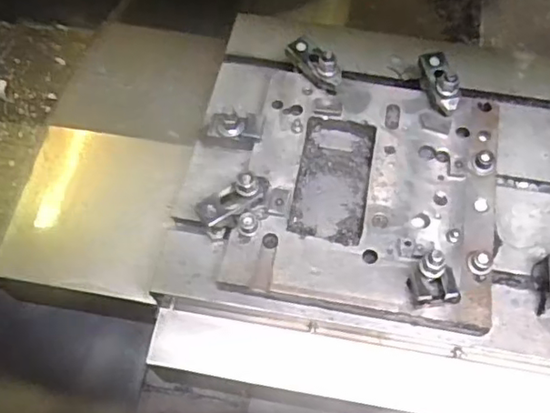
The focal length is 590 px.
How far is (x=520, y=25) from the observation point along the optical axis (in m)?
1.478

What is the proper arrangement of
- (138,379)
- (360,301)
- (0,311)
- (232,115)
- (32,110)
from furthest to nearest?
(0,311), (138,379), (32,110), (232,115), (360,301)

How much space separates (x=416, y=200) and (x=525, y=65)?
0.319 metres

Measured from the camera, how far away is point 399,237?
75.0 cm

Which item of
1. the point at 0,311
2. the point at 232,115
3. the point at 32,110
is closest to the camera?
the point at 232,115

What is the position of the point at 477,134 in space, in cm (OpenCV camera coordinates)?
(29.1, -10.4, 82.5)

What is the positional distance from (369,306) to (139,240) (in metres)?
0.369

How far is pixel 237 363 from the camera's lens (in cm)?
87.4

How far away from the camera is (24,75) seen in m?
1.027

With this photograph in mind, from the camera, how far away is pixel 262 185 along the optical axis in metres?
0.766

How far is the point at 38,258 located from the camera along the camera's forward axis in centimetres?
87.2

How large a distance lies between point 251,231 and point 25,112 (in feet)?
1.563

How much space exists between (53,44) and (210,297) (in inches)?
23.20

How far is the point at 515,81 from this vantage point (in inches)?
34.69

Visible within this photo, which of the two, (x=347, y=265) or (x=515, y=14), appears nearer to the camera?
(x=347, y=265)

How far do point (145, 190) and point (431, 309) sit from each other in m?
0.462

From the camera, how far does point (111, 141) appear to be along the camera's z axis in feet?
3.077

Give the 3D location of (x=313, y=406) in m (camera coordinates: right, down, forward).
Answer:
(0.061, 0.316, 0.926)

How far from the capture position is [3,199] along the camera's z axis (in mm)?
928

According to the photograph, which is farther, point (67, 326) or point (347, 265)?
point (67, 326)

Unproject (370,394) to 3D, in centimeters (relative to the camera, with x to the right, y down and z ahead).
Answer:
(15.1, 29.7, 92.0)

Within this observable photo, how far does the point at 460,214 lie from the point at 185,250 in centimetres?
37.0

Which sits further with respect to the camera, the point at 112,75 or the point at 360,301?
the point at 112,75
